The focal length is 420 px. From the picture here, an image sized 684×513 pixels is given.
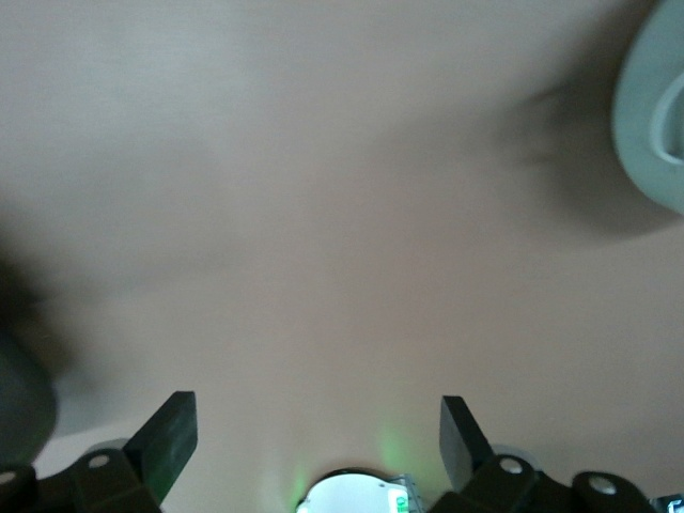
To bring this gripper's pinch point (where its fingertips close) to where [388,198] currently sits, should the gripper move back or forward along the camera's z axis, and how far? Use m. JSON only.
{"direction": "forward", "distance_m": 0.274}

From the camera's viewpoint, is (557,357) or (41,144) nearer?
(41,144)

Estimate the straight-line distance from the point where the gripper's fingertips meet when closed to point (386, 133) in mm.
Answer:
309

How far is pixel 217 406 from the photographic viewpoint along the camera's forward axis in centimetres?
57.9

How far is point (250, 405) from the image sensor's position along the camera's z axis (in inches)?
22.81

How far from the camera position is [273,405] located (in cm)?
58.1

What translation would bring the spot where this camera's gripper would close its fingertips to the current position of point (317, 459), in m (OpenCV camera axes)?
(-0.032, 0.246, 0.477)

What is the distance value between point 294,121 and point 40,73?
0.230 m

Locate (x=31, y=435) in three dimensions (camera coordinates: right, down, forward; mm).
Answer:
(-356, 198, 466)

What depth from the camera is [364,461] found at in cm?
64.6

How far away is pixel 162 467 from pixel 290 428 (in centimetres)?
51.5

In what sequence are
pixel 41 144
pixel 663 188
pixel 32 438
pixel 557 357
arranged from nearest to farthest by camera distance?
1. pixel 663 188
2. pixel 41 144
3. pixel 32 438
4. pixel 557 357

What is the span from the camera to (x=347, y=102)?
39.0 centimetres

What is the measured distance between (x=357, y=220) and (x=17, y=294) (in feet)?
1.334

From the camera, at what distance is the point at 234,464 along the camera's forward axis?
64.1 centimetres

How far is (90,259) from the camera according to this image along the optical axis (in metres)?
0.461

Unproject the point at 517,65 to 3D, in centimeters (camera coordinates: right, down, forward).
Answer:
(15.9, -18.1, 38.0)

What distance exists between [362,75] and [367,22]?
0.139 ft

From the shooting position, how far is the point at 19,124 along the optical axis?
390 millimetres

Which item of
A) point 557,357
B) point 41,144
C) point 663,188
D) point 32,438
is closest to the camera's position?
point 663,188

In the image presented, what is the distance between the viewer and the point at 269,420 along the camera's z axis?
0.595m

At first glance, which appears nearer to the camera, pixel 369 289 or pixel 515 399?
pixel 369 289

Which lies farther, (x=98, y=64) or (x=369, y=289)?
(x=369, y=289)

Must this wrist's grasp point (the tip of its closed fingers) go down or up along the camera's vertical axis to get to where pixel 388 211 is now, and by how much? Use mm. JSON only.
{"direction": "up", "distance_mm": 116}

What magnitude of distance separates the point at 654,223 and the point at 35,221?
679 mm

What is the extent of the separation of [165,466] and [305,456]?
0.567m

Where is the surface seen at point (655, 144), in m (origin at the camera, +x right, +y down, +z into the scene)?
(0.247, -0.093, 0.326)
